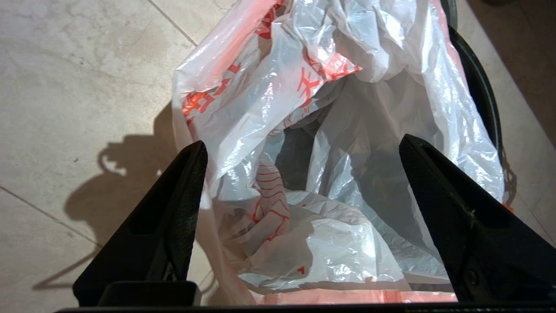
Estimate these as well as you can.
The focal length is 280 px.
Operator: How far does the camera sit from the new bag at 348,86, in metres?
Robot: 0.281 metres
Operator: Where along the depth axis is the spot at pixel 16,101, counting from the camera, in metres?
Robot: 0.353 metres
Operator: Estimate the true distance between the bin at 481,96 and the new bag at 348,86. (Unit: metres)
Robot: 0.116 metres
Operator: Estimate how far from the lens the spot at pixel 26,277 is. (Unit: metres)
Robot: 0.368 metres
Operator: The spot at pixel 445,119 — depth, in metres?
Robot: 0.181 metres
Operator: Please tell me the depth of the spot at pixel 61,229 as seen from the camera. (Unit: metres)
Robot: 0.379 metres
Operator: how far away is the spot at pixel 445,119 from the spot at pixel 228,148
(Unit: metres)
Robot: 0.140 metres
